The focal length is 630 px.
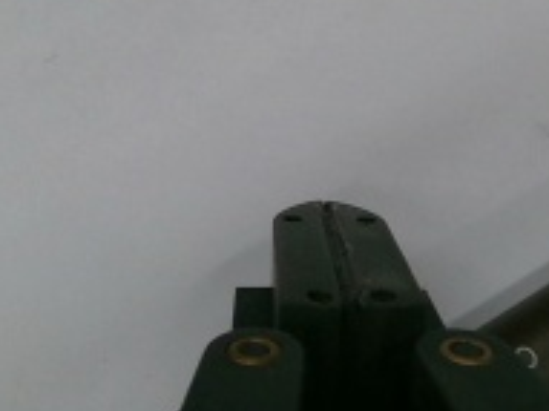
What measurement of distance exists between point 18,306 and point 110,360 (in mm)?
25

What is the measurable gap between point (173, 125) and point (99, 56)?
0.029 m

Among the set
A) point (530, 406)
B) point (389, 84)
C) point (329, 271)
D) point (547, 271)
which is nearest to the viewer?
point (530, 406)

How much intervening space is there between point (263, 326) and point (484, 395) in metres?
0.032

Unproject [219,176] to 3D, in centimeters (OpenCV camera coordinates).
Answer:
(-1.1, -0.6, 12.9)

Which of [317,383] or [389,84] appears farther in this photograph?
[389,84]

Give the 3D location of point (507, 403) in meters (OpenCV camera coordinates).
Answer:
(0.024, 0.020, 0.061)

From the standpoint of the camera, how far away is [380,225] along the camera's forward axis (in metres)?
0.109

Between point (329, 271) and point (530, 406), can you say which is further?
point (329, 271)

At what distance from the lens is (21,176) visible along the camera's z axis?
0.141 meters

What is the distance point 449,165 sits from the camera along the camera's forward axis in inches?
4.64

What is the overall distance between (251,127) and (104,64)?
1.64 inches

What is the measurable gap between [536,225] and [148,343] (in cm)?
7.4

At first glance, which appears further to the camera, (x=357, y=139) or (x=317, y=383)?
(x=357, y=139)

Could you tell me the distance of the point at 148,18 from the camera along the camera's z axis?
5.91 inches

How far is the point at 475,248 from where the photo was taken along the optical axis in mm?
110

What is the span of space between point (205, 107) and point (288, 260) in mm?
58

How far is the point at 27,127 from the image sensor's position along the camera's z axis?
146 mm

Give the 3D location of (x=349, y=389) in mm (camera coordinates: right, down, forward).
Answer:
(9, 23, 77)

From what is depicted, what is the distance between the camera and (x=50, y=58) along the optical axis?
15.3 cm

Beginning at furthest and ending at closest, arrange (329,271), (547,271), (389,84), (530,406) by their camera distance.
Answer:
(389,84)
(547,271)
(329,271)
(530,406)

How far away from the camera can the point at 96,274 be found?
4.97 inches

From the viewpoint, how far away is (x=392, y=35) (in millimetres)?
132
